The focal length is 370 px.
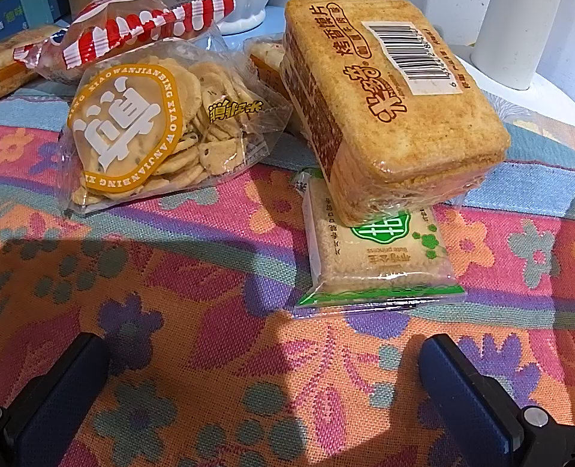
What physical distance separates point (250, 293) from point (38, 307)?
0.254 feet

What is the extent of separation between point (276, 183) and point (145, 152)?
5.3cm

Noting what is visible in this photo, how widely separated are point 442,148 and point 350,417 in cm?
7.8

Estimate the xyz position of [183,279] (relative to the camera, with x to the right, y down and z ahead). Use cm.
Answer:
(-3.5, 1.5, 11.9)

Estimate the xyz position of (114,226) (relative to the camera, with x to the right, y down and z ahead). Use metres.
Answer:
(-0.066, -0.003, 0.129)

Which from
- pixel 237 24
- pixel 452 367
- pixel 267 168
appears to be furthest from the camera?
pixel 237 24

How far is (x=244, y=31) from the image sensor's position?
0.255 meters

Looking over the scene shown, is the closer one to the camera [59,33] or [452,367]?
[452,367]

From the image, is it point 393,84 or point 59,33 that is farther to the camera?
point 59,33

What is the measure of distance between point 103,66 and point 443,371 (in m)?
0.166

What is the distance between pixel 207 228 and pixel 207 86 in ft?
0.178

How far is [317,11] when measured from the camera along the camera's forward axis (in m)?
0.101

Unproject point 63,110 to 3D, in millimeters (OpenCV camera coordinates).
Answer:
(-123, -69, 167)

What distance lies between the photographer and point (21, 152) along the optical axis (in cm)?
15.1

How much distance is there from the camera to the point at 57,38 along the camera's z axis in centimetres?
17.0

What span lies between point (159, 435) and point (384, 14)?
0.491 ft

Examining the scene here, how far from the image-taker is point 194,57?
0.441 feet

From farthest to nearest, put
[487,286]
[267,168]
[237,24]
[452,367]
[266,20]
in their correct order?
[266,20], [237,24], [267,168], [487,286], [452,367]

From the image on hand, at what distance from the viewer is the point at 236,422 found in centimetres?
9.3

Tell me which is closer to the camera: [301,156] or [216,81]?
[216,81]

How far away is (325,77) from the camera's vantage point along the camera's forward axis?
93mm

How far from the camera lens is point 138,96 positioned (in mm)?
120

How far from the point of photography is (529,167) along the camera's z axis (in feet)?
0.470
